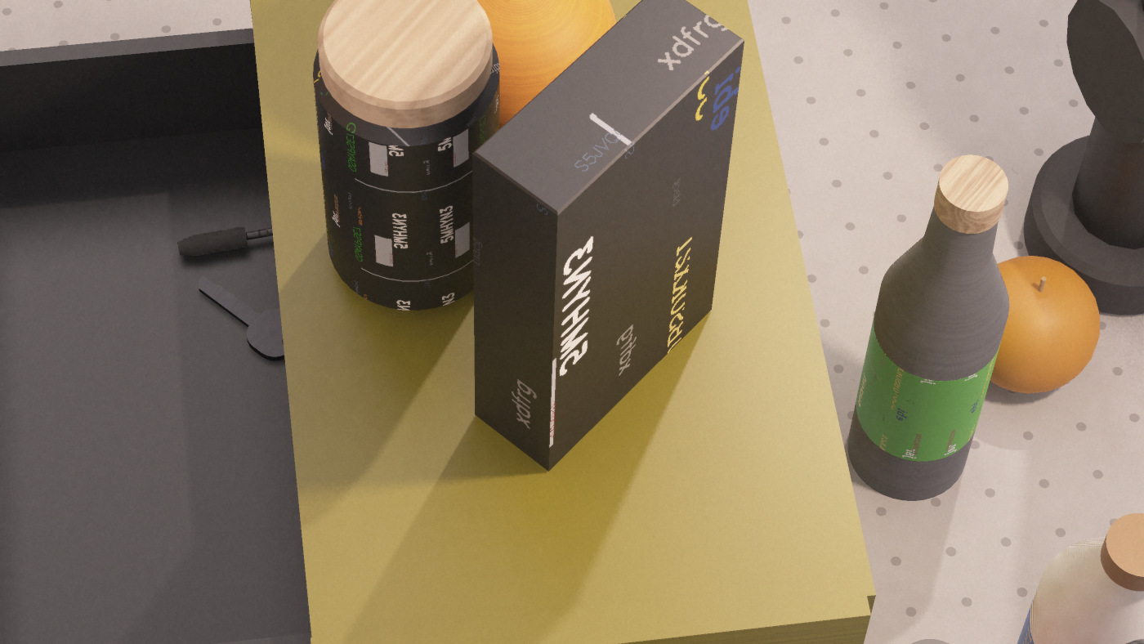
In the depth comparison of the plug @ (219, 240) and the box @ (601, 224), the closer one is the box.
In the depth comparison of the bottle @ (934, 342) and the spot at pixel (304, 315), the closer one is the spot at pixel (304, 315).
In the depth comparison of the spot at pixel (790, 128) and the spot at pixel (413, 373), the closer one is the spot at pixel (413, 373).
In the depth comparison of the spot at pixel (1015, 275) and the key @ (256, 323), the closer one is the key @ (256, 323).
